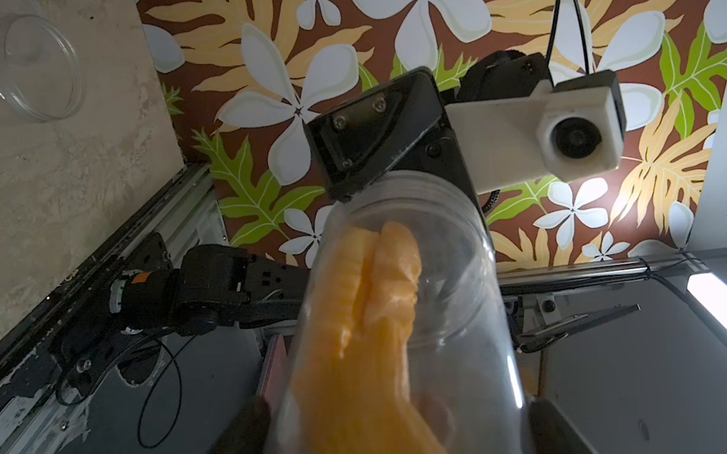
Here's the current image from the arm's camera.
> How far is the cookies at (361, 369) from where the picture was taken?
I'd say 83mm.
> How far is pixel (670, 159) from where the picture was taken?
I'd say 709mm.
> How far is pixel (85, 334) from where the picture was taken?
I'd say 462mm.
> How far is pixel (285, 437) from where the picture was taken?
I'd say 81mm.
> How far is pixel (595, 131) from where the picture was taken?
I'd say 177mm.
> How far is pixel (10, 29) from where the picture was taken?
I'd say 258mm.
